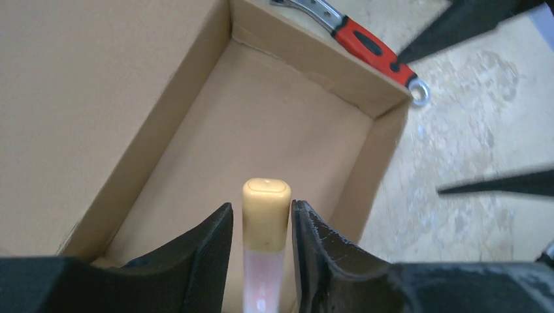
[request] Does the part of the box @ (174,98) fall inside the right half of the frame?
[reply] no
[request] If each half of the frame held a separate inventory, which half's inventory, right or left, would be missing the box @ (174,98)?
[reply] right
